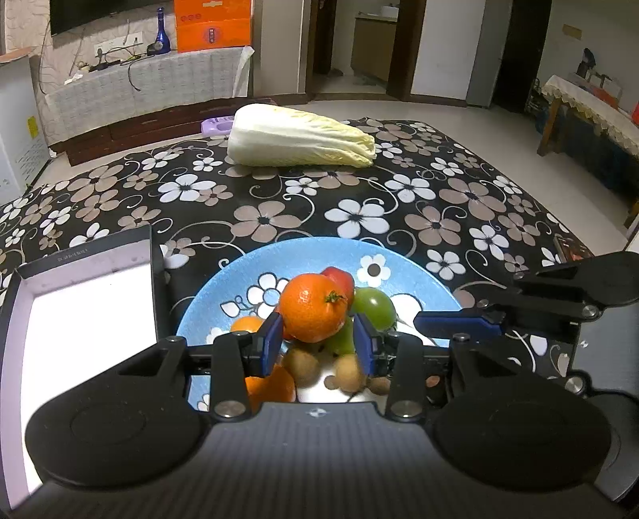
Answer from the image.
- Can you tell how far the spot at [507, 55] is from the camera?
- The spot at [507, 55] sits about 252.7 cm away.
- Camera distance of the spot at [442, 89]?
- Around 247.7 cm.
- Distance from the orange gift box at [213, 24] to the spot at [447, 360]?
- The distance is about 174.0 cm.
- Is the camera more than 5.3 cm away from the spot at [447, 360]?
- yep
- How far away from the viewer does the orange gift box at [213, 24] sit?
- It's about 116.2 cm away.
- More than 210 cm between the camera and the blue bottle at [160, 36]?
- nope
